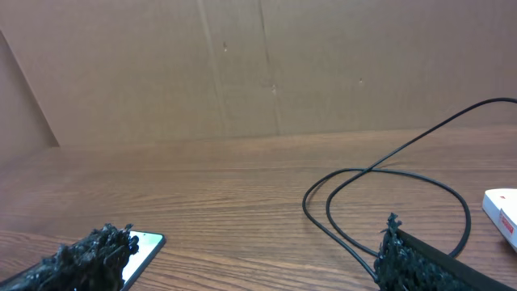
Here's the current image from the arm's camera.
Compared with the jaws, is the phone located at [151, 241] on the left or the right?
left

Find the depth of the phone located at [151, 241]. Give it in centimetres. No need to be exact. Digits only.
38

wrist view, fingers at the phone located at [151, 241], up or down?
down

